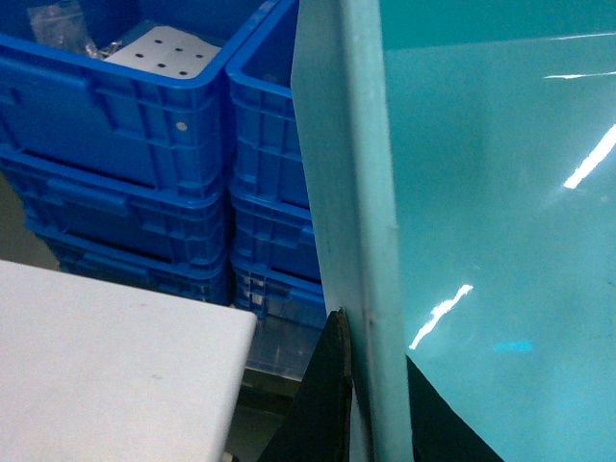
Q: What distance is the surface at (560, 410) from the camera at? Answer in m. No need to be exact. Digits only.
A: 0.16
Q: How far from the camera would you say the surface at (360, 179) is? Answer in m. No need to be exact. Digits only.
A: 0.06
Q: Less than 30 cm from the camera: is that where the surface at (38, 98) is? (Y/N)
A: N.
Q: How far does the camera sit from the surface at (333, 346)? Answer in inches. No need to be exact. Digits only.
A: 3
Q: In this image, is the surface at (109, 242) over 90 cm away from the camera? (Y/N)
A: N.
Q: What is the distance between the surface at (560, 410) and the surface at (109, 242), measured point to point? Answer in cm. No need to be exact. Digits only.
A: 58
